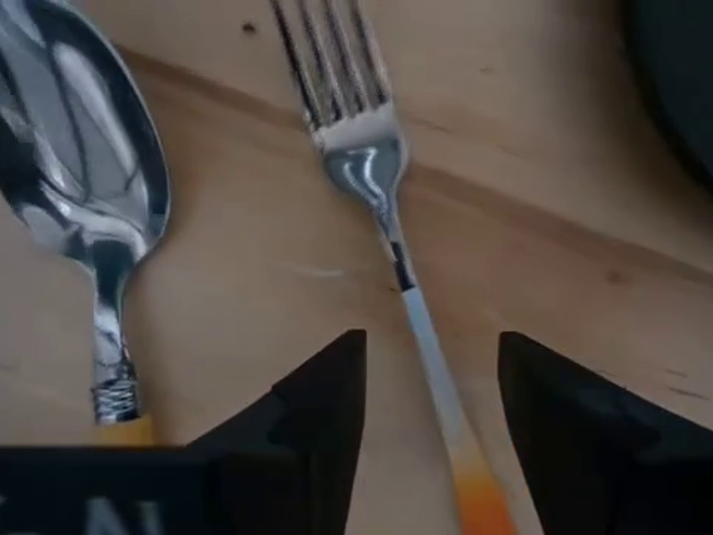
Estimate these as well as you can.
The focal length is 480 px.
Along the camera's viewing axis, the spot at pixel (400, 303) is 0.124 m out.
Checking the spot at pixel (541, 419) against the spot at pixel (403, 76), the farther from the camera turns out to be the spot at pixel (403, 76).
The distance separating the spot at pixel (272, 326) and the spoon at (79, 164) is roughly 0.058 m.
From the viewpoint of this photo, the spoon at (79, 164) is 0.115 m away.
